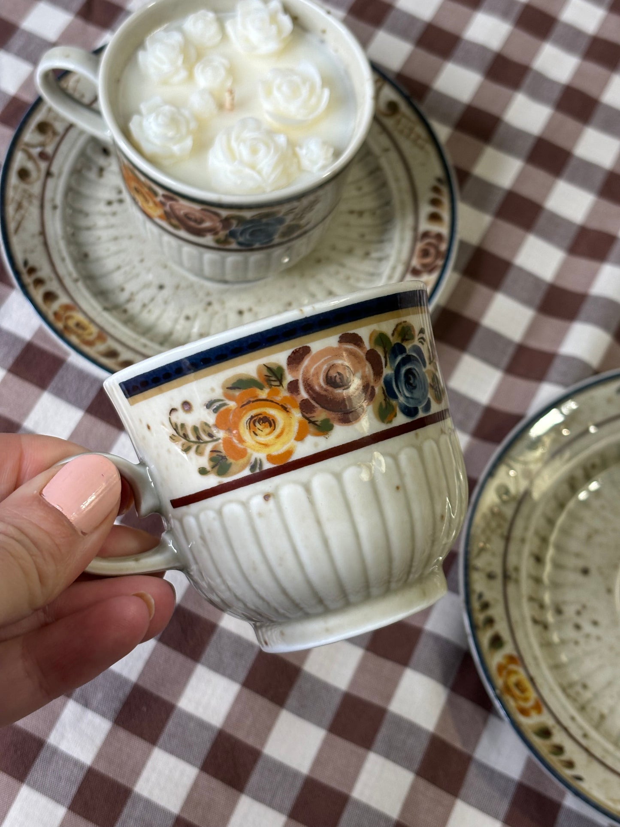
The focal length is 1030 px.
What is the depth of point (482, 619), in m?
0.34
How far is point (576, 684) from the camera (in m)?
0.35
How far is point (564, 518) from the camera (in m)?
0.36
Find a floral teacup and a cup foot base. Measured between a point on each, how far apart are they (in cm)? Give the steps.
Floral teacup: pixel (301, 466), depth ≈ 25.6 cm
Cup foot base: pixel (351, 618), depth ≈ 28.6 cm
Difference across the image ≈ 4.6 cm
Depth difference = 28.6 - 25.6 = 3.0 cm
Distance = √(difference across the image² + depth difference²) = √(4.6² + 3.0²) = 5.5 cm
